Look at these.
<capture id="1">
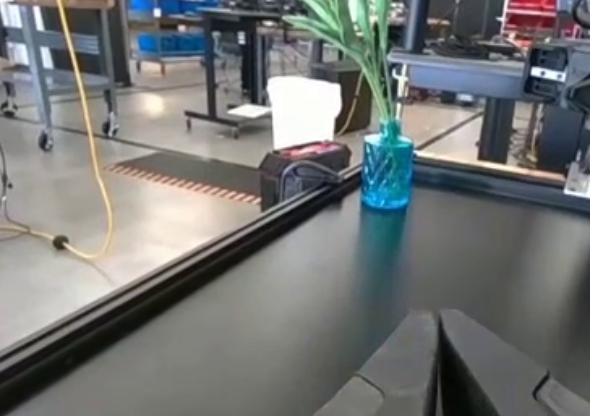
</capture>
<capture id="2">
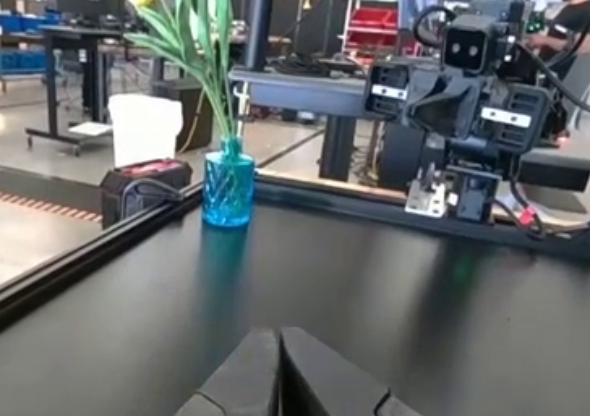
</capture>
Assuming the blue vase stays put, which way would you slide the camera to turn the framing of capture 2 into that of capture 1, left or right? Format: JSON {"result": "left"}
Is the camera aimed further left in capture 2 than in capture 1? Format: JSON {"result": "no"}
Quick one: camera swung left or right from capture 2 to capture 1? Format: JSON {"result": "left"}
